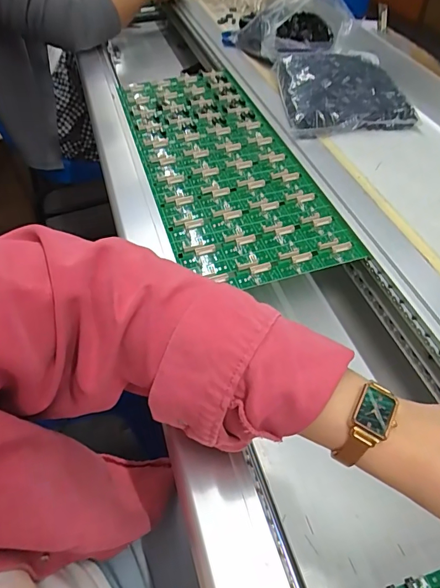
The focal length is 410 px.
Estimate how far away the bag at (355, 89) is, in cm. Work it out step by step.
Opposite edges: (283, 105), (405, 95)
Real span ≈ 16.6 cm
Apparent span = √((405 − 283)² + (105 − 95)²) = 122 px
Depth = focal length × real span ÷ apparent span = 410 × 16.6 ÷ 122 = 55.8 cm
